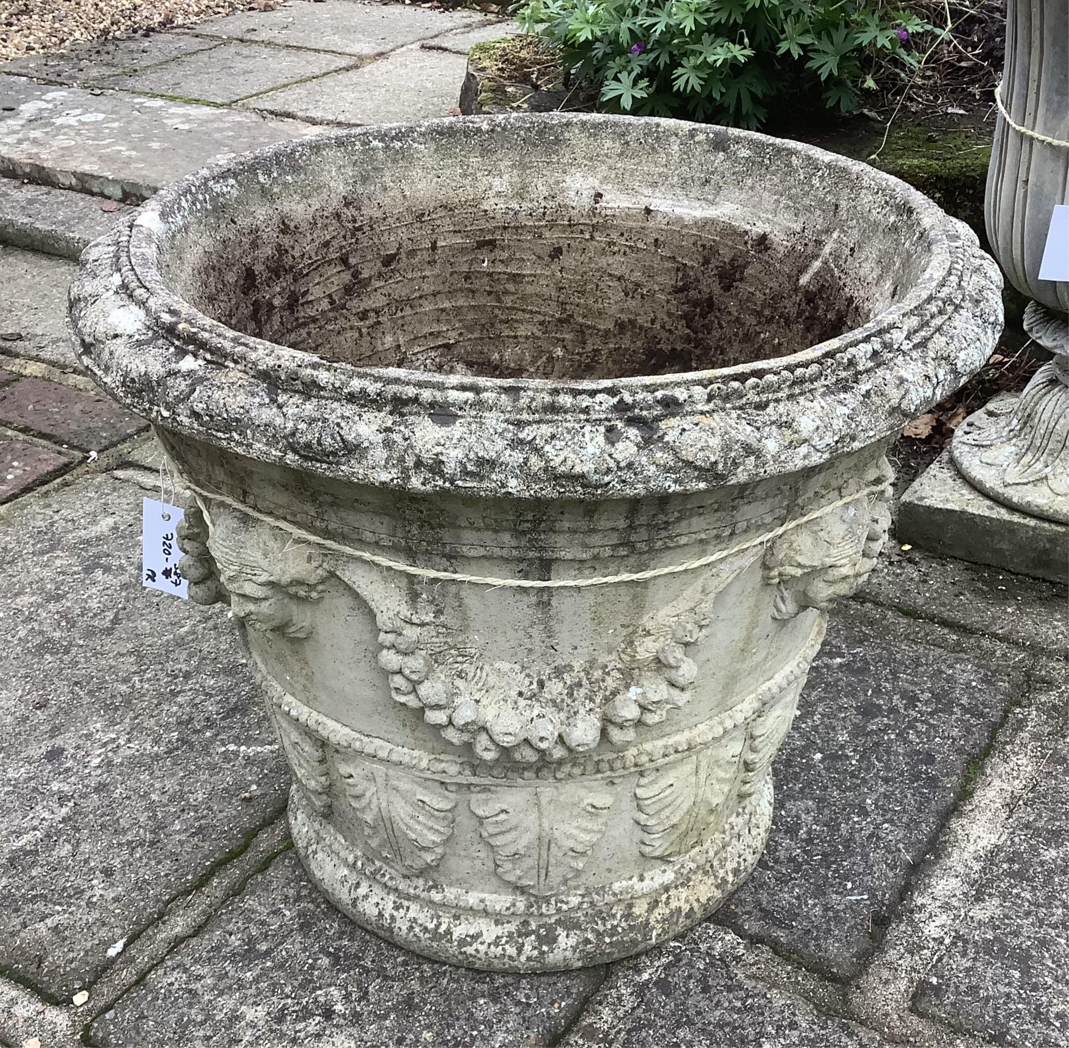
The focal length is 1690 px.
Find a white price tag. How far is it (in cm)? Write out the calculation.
Pixel: (161, 548)
Opposite edges: (154, 499), (166, 592)
Apparent span = √((166 − 154)² + (592 − 499)²) = 94 px
Actual span ≈ 6.9 cm
Depth = focal length × actual span / apparent span = 1690 × 6.9 / 94 = 124.1 cm
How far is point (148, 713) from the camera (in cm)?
150.1
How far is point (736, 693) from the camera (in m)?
1.20
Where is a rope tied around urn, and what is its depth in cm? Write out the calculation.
Pixel: (525, 584)
Opposite edges: (209, 526), (872, 504)
Apparent span = √((872 − 209)² + (526 − 504)²) = 663 px
Actual span ≈ 42.0 cm
Depth = focal length × actual span / apparent span = 1690 × 42.0 / 663 = 107.1 cm
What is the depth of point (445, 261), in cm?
141.9
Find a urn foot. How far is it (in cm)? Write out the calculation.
Pixel: (521, 916)
Opposite edges: (328, 898), (752, 869)
Apparent span = √((752 − 328)² + (898 − 869)²) = 425 px
Actual span ≈ 31.7 cm
Depth = focal length × actual span / apparent span = 1690 × 31.7 / 425 = 126.1 cm
